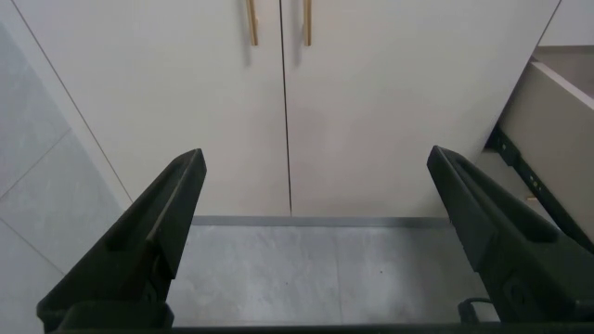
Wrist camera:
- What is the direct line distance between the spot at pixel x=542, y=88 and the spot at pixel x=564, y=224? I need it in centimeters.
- approx. 22.7 cm
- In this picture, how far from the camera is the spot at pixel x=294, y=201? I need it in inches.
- approx. 31.0 in
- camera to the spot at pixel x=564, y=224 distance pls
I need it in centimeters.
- approx. 46.6 cm
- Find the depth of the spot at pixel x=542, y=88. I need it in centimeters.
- approx. 50.5 cm
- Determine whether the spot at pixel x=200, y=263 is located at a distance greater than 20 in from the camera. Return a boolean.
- true
